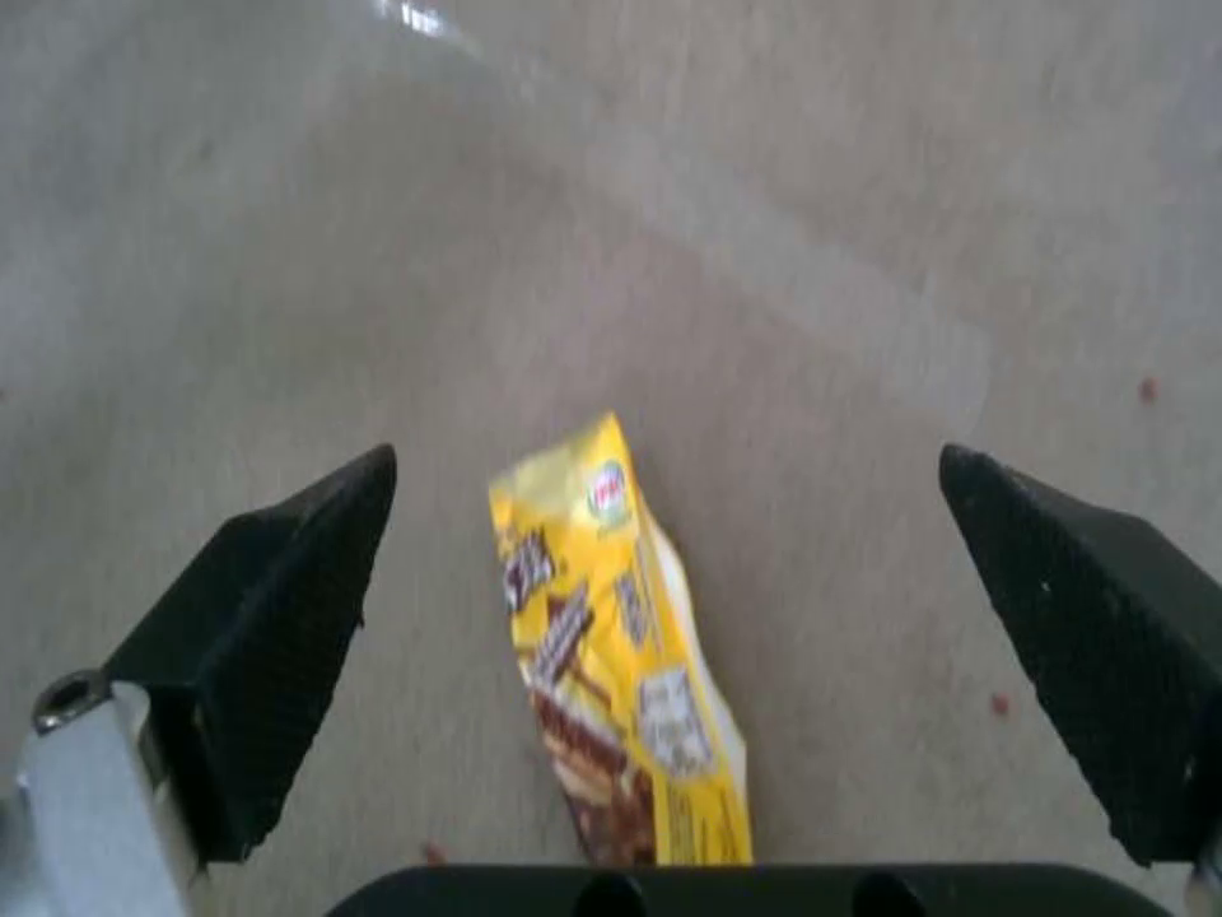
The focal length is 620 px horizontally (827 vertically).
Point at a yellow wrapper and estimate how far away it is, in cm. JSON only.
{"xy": [642, 740], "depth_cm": 23.9}
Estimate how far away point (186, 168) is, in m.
0.387
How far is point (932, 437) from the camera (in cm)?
28.5
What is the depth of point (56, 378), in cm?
33.7
